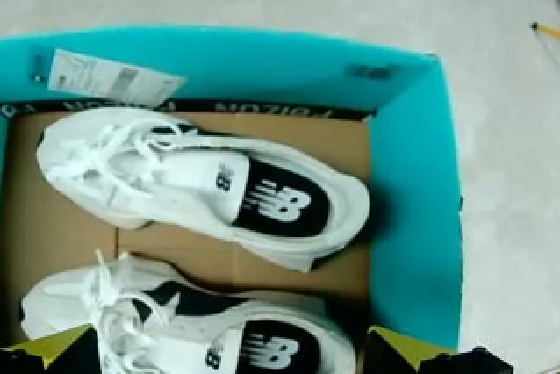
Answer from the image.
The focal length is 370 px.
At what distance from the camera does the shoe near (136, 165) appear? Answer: 27.3 centimetres.
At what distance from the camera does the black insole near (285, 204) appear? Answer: 29.1 centimetres.
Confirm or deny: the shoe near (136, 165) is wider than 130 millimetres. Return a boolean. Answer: False
